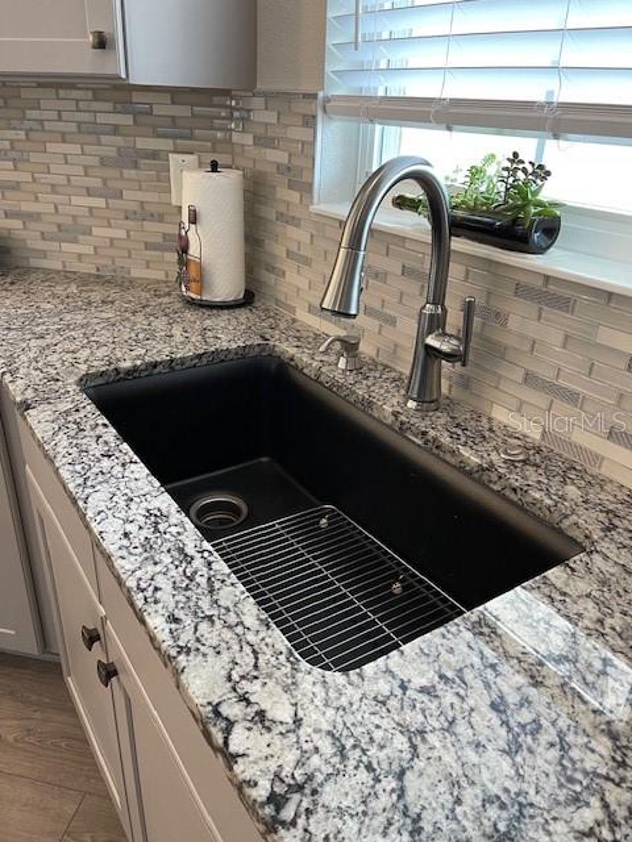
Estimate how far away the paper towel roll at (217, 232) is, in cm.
145.5
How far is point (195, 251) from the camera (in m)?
1.478
